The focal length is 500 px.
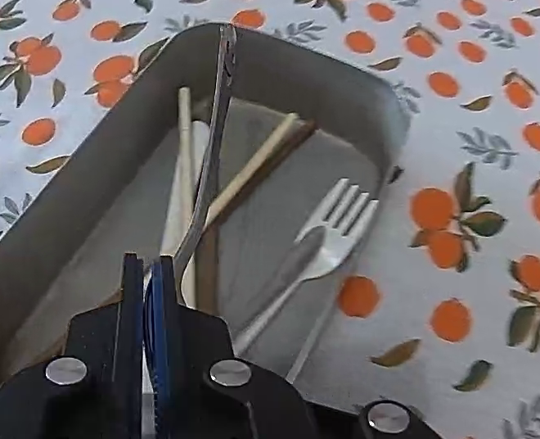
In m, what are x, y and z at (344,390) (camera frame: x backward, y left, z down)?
(-0.212, -0.035, 0.074)

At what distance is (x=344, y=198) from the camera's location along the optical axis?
0.234 metres

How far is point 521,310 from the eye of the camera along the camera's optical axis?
23.2 cm

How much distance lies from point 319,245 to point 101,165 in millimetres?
108

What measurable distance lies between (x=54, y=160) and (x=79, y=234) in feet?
0.194

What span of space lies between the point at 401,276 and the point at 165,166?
0.133m

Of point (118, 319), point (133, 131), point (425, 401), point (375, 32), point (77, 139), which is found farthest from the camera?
point (375, 32)

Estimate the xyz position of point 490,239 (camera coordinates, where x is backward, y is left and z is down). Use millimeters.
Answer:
(-251, -118, 14)

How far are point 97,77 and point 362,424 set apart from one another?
275 millimetres

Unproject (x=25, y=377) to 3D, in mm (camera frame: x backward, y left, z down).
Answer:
(-74, 38, 27)

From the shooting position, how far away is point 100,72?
0.293m

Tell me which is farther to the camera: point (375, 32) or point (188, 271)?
point (375, 32)

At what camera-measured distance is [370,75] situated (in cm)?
22.8

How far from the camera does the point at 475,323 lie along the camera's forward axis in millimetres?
229

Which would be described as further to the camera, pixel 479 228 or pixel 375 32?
pixel 375 32

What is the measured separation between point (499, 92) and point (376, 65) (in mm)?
86

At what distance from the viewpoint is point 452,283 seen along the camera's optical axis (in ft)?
0.782

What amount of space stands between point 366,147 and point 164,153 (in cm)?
10.8

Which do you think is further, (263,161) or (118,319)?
(263,161)

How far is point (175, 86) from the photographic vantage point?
253 millimetres

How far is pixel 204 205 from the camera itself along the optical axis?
227mm

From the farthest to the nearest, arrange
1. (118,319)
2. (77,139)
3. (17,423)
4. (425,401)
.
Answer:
(77,139) > (425,401) > (118,319) > (17,423)

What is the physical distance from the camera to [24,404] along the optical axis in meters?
0.068
